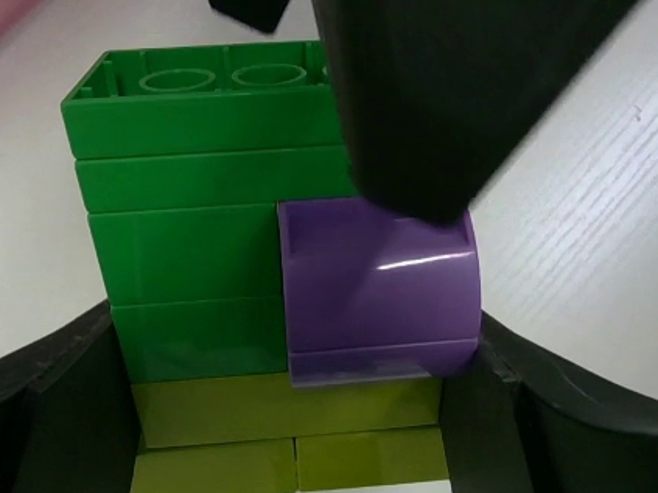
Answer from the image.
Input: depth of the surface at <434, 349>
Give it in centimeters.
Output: 10.2 cm
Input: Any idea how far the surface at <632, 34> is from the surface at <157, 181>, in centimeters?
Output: 22.9 cm
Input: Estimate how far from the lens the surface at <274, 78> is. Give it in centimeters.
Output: 10.8 cm
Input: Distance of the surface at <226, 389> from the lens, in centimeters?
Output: 12.3 cm
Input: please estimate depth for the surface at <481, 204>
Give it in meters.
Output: 0.255 m
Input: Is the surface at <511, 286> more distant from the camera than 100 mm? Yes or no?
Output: yes
